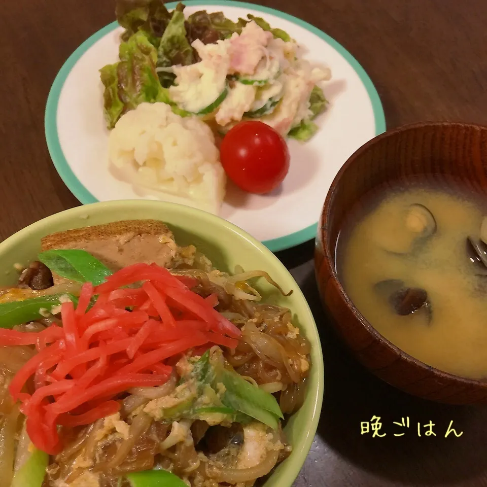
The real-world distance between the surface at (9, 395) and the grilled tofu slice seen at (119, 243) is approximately 0.058 meters.
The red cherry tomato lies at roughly 0.289 meters from the camera.
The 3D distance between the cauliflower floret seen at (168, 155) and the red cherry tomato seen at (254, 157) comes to 0.035 meters.
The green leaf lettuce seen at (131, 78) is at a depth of 0.319 meters.
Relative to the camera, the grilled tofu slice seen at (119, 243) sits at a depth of 0.229 meters.
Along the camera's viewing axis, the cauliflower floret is 0.292 meters out.
